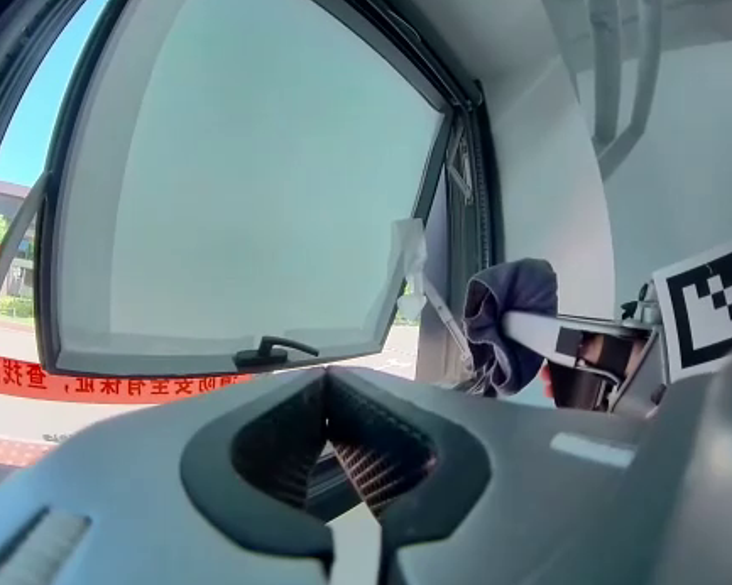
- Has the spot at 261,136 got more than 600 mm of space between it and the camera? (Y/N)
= N.
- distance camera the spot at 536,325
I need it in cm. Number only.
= 18.5
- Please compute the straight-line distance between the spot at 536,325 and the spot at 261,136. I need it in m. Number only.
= 0.467
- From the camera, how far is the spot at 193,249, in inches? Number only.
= 14.3
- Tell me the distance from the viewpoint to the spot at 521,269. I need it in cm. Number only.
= 20.5
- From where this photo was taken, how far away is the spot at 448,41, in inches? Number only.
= 19.0
